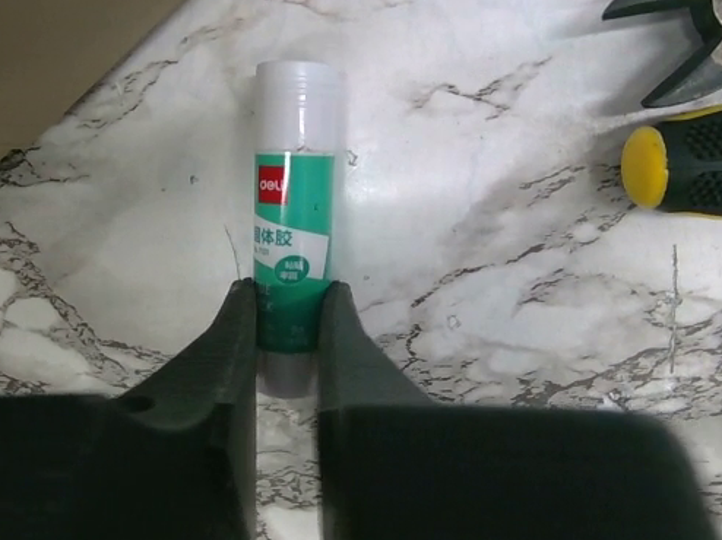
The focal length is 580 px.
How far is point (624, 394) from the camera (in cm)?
14.4
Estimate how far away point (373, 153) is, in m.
0.149
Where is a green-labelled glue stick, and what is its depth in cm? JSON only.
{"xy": [295, 203], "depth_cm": 13.3}
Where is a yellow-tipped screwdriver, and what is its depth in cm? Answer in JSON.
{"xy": [712, 159], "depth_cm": 11.3}
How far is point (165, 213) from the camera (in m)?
0.160
